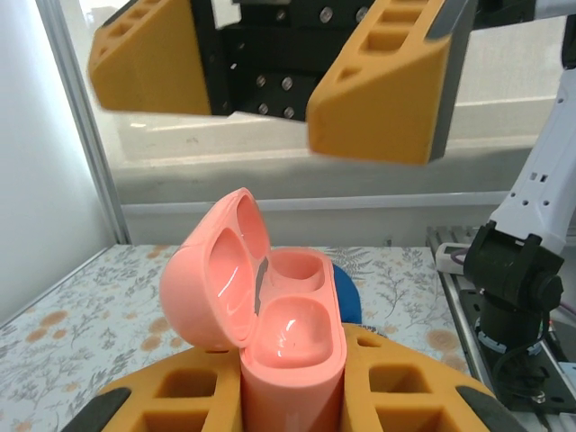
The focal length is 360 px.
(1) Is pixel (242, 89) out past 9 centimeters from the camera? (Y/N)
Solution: Y
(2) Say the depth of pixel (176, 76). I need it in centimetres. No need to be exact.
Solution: about 16 centimeters
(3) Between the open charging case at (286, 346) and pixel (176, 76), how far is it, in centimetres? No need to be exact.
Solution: about 13 centimeters
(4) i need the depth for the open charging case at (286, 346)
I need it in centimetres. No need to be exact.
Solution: about 7 centimeters
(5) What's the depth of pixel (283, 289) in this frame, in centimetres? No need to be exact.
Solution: about 9 centimeters
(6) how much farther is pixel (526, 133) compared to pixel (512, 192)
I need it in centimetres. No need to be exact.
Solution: about 31 centimeters
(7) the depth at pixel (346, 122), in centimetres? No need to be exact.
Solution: about 9 centimeters
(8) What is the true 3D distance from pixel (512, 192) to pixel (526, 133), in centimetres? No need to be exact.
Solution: about 41 centimeters
